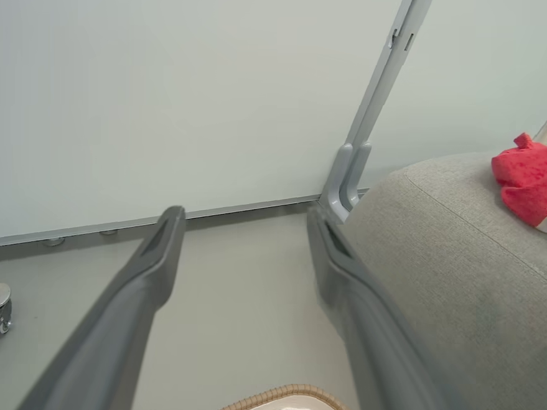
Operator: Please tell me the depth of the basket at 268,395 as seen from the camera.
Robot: around 34.8 centimeters
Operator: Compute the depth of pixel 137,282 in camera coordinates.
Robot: around 6.8 centimeters
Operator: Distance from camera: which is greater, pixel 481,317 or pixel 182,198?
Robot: pixel 182,198
